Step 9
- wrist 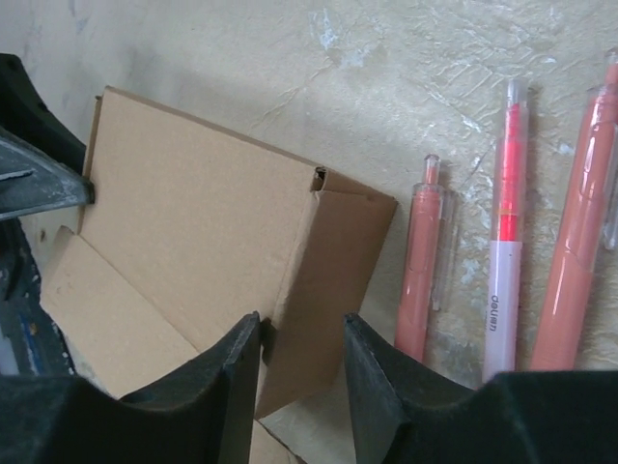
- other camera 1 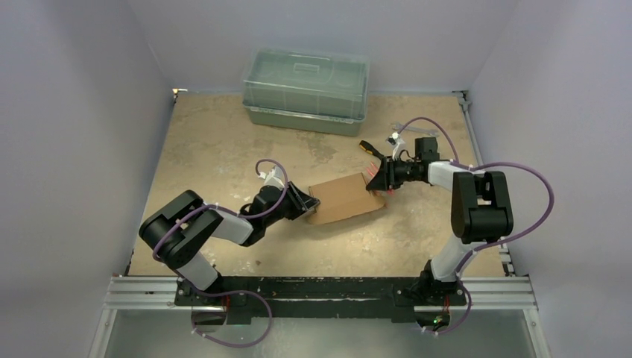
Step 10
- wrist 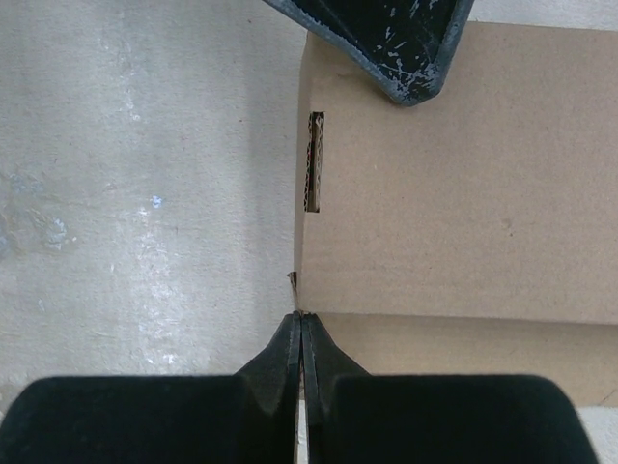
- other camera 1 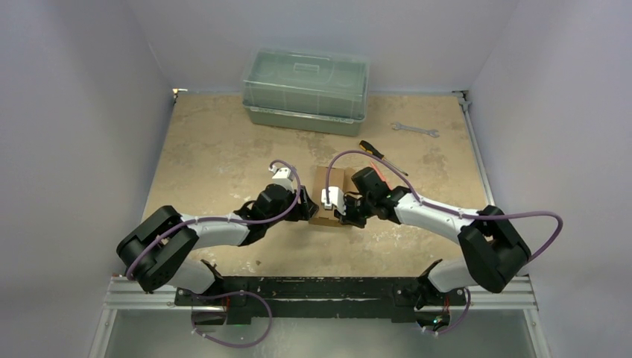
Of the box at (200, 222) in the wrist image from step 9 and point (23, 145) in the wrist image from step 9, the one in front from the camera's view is the box at (200, 222) in the wrist image from step 9.
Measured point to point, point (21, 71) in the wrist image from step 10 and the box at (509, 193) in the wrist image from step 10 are 192mm apart.
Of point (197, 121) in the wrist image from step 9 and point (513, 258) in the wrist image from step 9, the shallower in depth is point (513, 258) in the wrist image from step 9.
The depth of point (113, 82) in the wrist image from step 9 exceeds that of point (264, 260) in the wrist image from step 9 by 189mm.
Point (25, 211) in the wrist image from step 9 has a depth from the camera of 244mm.
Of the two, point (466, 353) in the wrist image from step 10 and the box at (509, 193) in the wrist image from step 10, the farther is point (466, 353) in the wrist image from step 10.
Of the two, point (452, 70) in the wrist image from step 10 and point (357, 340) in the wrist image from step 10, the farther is point (357, 340) in the wrist image from step 10.
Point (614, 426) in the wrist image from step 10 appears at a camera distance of 189mm.
